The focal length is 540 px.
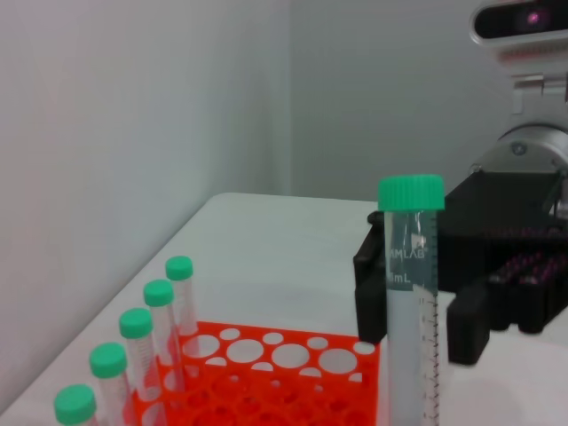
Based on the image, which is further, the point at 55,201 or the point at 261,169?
the point at 261,169

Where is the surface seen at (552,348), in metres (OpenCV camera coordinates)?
(0.244, 0.119, 0.486)

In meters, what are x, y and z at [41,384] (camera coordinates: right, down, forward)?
(-0.200, 0.144, 0.462)

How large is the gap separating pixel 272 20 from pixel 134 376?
0.800 m

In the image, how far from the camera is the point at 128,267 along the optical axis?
613mm

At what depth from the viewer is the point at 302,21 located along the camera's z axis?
1.060 metres

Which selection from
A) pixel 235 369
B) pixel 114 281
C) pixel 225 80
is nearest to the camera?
pixel 235 369

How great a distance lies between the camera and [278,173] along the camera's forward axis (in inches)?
44.73

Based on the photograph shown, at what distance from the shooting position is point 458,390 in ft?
1.451

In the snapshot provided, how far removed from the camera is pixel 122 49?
55.6cm

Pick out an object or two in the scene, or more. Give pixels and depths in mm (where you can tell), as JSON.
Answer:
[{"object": "tube", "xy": [409, 293]}, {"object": "rack", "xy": [266, 372], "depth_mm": 411}]

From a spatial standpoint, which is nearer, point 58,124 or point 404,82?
point 58,124

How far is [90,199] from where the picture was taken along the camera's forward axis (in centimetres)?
53.1

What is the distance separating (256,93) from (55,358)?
59.0 cm

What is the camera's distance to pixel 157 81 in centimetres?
63.0

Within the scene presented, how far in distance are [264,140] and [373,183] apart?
0.265 m

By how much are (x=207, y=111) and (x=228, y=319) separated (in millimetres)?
345

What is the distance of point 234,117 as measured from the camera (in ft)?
2.855
